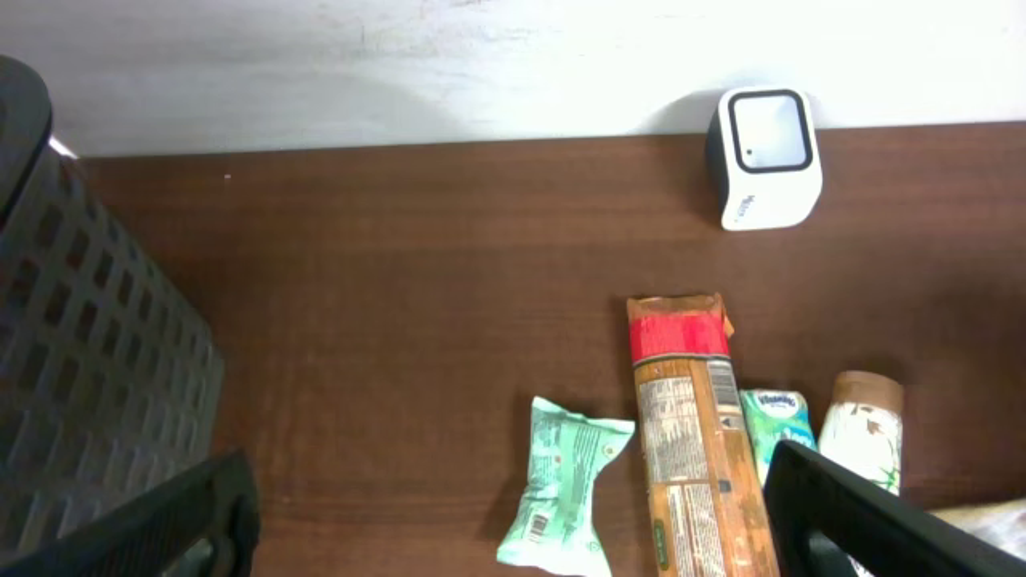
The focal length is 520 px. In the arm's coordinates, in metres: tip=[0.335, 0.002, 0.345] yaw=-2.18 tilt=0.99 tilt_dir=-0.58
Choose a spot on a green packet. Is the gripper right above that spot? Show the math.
Green packet: pixel (550, 542)
Where the gripper would land: (537, 565)
Offset right in the picture ≈ 0.011 m
Offset up in the picture ≈ 0.014 m
Picture right, in the arm's axes = (cos(yaw), sin(yaw)) = (cos(-2.18), sin(-2.18)) = (-0.572, -0.820)
Picture up, in the arm's axes = (-sin(yaw), cos(yaw)) = (0.820, -0.572)
Move = offset right * picture right + offset up * picture up = 0.011 * (-0.572, -0.820) + 0.014 * (0.820, -0.572) = (0.005, -0.017) m
New position = tip + move = (0.335, 0.002) + (0.005, -0.017) = (0.340, -0.015) m
Length of the move = sqrt(0.005^2 + (-0.017)^2) = 0.018 m
Lined up (within 0.02 m)? 0.018 < 0.02, so yes
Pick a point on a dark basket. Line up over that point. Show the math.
Dark basket: pixel (113, 367)
Where the gripper would land: (537, 565)
Offset right in the picture ≈ -0.266 m
Offset up in the picture ≈ 0.103 m
Picture right, in the arm's axes = (cos(yaw), sin(yaw)) = (cos(-2.18), sin(-2.18)) = (-0.572, -0.820)
Picture up, in the arm's axes = (-sin(yaw), cos(yaw)) = (0.820, -0.572)
Move = offset right * picture right + offset up * picture up = -0.266 * (-0.572, -0.820) + 0.103 * (0.820, -0.572) = (0.237, 0.159) m
New position = tip + move = (0.335, 0.002) + (0.237, 0.159) = (0.572, 0.161) m
Length of the move = sqrt(0.237^2 + 0.159^2) = 0.285 m
Lined up before the move (within 0.02 m)? 0.285 >= 0.02, so no
